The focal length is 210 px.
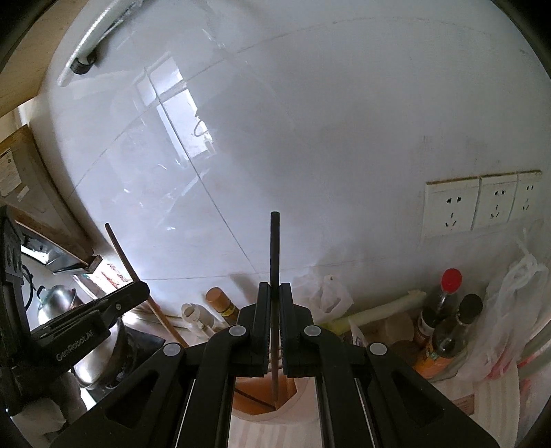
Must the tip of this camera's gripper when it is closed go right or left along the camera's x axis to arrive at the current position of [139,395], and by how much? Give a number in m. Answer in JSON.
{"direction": "left", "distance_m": 0.044}

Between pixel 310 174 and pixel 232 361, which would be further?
pixel 310 174

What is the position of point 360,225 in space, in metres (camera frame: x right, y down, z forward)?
(0.106, -0.013, 0.255)

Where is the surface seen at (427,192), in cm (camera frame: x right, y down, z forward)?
(17.9, -5.1, 20.3)

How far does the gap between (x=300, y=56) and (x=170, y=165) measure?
20.1 cm

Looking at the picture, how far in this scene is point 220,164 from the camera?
0.232 m

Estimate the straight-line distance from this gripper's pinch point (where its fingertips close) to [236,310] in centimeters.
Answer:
27.1

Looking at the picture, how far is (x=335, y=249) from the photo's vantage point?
29.0 centimetres

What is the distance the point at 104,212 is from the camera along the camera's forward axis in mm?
330

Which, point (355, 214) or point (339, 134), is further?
point (355, 214)

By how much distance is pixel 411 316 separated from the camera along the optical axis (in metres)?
0.315

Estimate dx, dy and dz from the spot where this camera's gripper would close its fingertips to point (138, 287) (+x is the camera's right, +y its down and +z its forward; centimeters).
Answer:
(-11.9, 0.7, 2.2)

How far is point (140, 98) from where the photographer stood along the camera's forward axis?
0.590ft

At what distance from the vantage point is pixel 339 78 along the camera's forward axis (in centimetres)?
15.0

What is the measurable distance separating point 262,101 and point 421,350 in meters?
0.409

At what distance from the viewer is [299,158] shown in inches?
8.43

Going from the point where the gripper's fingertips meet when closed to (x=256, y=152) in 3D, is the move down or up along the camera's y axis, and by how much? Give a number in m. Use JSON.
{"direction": "up", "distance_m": 0.126}

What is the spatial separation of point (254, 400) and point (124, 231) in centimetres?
39.0

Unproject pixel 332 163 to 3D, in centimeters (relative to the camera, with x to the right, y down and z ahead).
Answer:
(6.0, -7.7, 21.0)

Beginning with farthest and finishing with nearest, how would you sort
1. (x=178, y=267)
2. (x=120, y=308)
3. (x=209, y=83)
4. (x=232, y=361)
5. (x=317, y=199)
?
(x=178, y=267) → (x=317, y=199) → (x=209, y=83) → (x=120, y=308) → (x=232, y=361)

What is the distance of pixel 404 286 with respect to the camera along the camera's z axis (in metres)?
0.313

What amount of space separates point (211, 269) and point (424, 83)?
0.415 metres

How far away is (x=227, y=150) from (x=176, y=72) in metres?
0.113

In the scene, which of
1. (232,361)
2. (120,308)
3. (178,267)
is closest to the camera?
(232,361)

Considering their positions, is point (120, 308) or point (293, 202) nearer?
point (120, 308)

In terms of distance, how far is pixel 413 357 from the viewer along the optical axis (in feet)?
0.791

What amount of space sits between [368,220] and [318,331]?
0.207 meters
